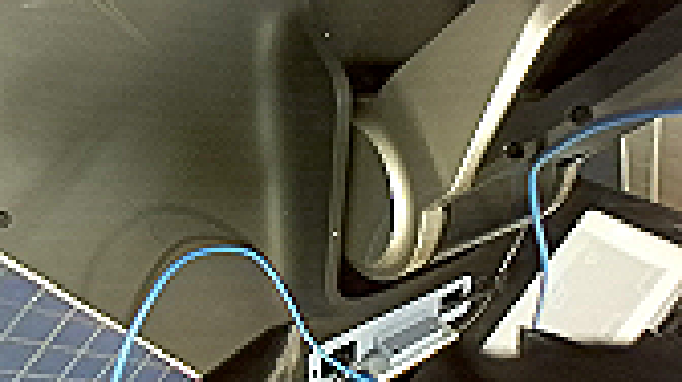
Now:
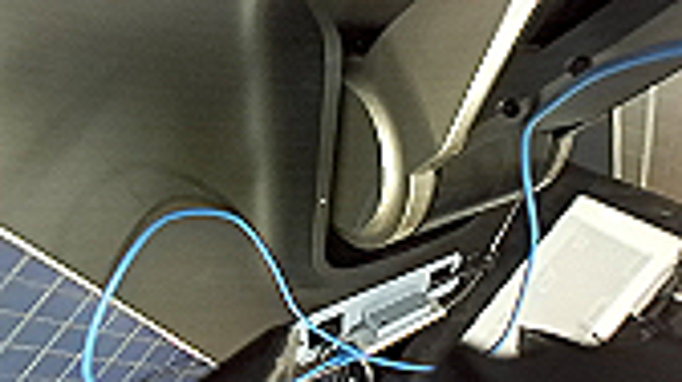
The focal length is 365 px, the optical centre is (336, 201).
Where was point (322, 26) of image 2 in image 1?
[330, 69]
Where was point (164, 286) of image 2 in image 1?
[182, 321]
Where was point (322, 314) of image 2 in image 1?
[335, 343]
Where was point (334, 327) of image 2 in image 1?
[347, 354]
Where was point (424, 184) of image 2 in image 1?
[435, 219]
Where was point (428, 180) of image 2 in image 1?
[438, 216]
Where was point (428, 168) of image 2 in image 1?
[437, 206]
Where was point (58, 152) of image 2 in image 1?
[84, 198]
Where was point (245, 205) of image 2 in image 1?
[260, 239]
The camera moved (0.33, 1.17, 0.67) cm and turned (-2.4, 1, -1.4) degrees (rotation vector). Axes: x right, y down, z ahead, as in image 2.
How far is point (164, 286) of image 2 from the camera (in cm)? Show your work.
Same point in image 1: (182, 321)
Lens distortion: small
With the camera's turn undone = (182, 321) rotated by (2.4, -1, 1.4) degrees = (174, 301)
Shift in y = 301 − 286 = 15 px
Pixels from centre = 301 − 201 = 100 px
Depth = (focal length × move down − pixels from centre × move ahead) ÷ shift = (365 × 1.17 − 100 × 0.67) ÷ 15 = (427.05 − 67) ÷ 15 = 360.05 ÷ 15 = 24.0 cm
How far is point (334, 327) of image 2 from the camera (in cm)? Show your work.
Same point in image 1: (347, 354)
Lens distortion: small
With the camera's turn undone = (347, 354) rotated by (2.4, -1, 1.4) degrees = (337, 336)
Shift in y = 336 − 327 = 9 px, too small to triangulate
Depth by eye ≈ 34.8 cm
